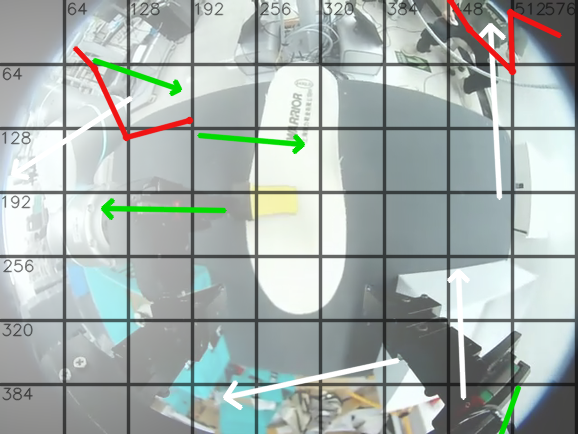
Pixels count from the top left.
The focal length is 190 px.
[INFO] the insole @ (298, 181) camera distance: 6.0 inches
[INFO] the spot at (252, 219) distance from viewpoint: 5.2 inches
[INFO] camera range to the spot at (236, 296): 14.5 inches
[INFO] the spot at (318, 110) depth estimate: 5.9 inches
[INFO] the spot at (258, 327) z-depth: 14.8 inches
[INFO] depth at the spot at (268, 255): 6.1 inches
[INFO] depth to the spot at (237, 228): 13.6 inches
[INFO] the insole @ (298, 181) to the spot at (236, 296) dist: 12.3 inches
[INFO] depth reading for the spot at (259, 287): 14.1 inches
